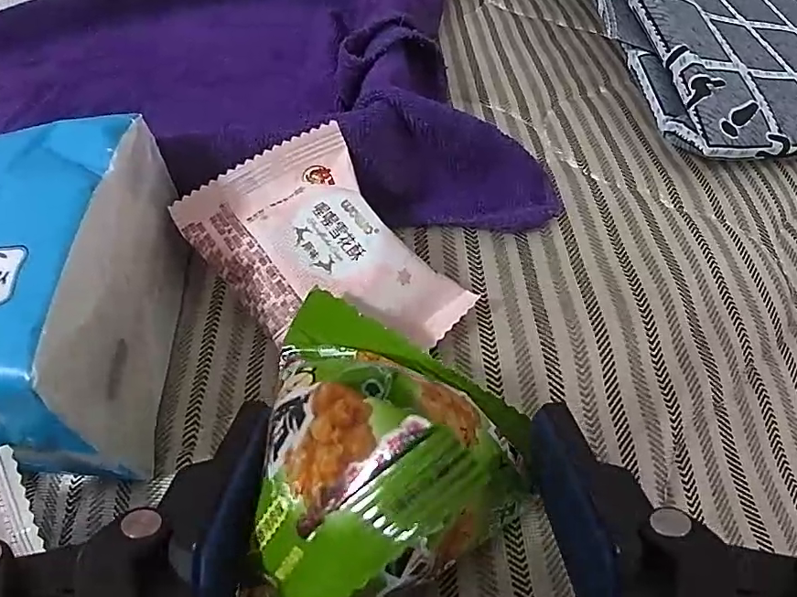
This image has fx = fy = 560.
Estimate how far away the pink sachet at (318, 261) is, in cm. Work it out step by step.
Real size ≈ 4.1 cm
Edge pixels: (254, 314), (376, 215)
Size in pixels = sqrt((376 - 254)^2 + (314 - 215)^2) = 157 px
Depth = focal length * real size / size in pixels = 560 * 4.1 / 157 = 14.6 cm
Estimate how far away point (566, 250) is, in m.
0.174
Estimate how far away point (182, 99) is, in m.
0.232
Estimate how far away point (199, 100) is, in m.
0.230
